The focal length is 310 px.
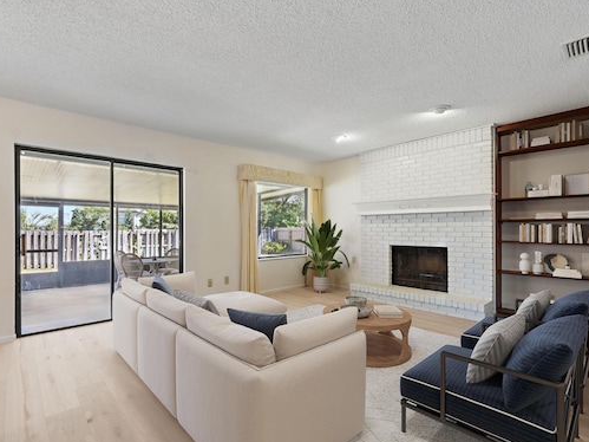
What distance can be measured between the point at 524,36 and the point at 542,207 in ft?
9.11

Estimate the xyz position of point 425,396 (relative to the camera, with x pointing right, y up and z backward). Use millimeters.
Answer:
(736, -992, -1769)

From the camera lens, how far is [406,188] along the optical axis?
532 cm

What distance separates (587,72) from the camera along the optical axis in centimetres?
296

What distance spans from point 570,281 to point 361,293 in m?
2.80

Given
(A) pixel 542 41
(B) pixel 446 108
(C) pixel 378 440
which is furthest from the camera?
(B) pixel 446 108

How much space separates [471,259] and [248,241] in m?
3.48

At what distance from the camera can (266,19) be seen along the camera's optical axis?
2.14m

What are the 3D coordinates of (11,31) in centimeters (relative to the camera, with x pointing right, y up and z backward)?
(-201, 134, -220)

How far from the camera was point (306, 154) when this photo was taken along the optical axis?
5.97 metres

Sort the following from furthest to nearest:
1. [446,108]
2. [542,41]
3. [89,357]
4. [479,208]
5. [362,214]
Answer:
1. [362,214]
2. [479,208]
3. [446,108]
4. [89,357]
5. [542,41]

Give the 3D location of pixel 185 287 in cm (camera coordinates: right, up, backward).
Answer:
(-125, -77, -355)

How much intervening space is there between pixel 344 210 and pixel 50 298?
513 cm

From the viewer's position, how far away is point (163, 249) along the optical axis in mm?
4702

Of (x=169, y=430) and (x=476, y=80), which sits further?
(x=476, y=80)

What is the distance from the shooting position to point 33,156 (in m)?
3.66

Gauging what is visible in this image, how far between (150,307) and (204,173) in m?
3.00

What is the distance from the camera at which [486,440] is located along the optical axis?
154cm

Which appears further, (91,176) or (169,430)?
(91,176)

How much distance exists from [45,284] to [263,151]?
3884 mm

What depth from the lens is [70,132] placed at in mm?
3718

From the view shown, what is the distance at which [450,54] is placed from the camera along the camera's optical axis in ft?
8.55

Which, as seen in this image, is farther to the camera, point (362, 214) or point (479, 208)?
point (362, 214)
